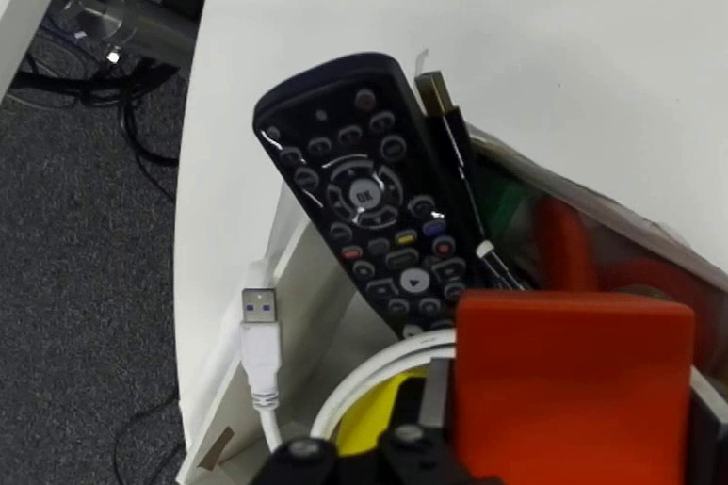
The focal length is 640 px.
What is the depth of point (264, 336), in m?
0.243
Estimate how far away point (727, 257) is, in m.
0.292
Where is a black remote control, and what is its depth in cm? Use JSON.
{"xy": [338, 118], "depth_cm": 19.2}
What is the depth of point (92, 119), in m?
1.231
